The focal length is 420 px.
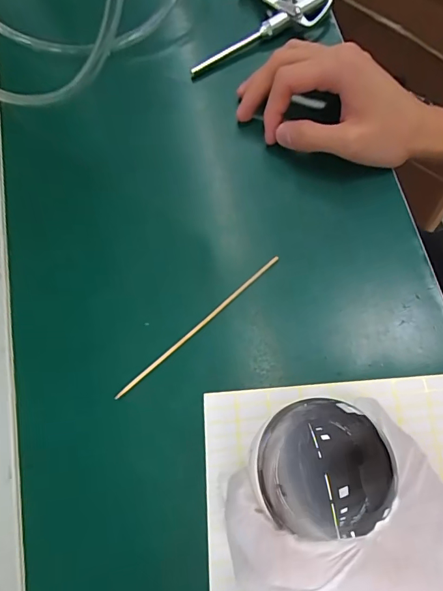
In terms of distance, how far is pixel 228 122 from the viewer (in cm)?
37.0

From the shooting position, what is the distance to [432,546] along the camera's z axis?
0.168 metres

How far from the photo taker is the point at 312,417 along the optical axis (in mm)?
208

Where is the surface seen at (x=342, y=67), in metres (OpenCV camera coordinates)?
(0.091, -0.160, 0.307)

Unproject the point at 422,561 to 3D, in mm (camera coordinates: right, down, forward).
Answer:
(92, 121, 164)

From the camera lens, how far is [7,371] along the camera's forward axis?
1.019ft

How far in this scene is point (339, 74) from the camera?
1.008ft

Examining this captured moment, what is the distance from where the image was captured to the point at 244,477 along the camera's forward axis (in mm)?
196

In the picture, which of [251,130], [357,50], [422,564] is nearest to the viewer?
[422,564]

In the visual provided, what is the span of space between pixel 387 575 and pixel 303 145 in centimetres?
29.1

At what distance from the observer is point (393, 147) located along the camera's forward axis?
0.315m

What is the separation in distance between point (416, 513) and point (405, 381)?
10.0 centimetres

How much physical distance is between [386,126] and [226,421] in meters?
0.241

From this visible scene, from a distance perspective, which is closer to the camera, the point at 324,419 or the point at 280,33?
the point at 324,419

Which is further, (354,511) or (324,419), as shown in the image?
(324,419)

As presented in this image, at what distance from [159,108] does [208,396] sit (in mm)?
238

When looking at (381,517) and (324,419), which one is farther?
(324,419)

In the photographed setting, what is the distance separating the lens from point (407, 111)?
1.016 feet

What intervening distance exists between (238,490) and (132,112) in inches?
11.96

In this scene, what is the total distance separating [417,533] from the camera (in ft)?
0.563

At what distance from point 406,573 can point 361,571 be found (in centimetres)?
2.1

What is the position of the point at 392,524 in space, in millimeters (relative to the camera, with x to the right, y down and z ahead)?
(81, 108, 174)

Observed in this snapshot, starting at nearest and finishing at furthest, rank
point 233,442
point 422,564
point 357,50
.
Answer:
point 422,564 → point 233,442 → point 357,50
